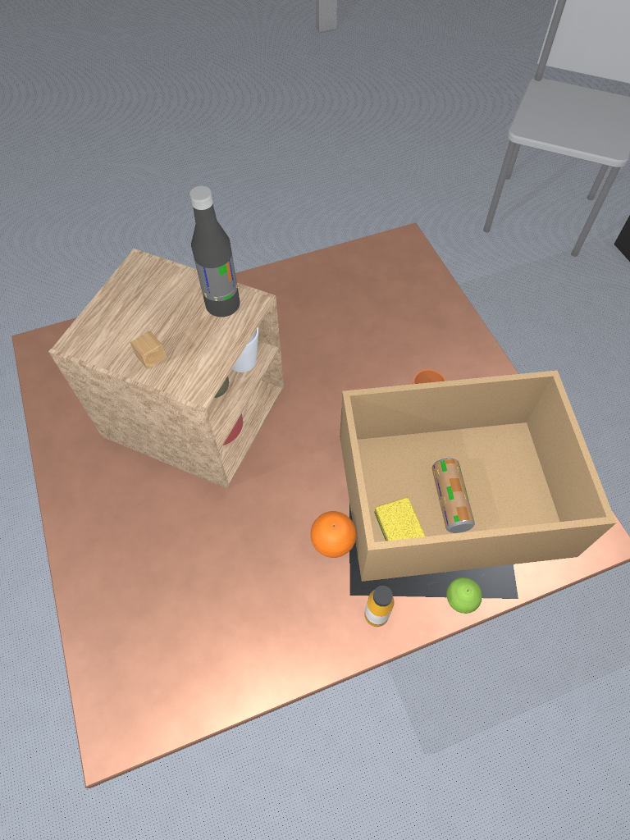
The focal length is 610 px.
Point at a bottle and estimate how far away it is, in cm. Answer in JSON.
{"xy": [213, 257], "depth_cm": 92.4}
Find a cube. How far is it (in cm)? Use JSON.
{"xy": [148, 349], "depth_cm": 96.0}
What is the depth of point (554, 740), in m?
1.639
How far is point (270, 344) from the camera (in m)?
1.186
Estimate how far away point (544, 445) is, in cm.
118.3
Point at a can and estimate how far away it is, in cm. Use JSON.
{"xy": [453, 495], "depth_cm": 111.9}
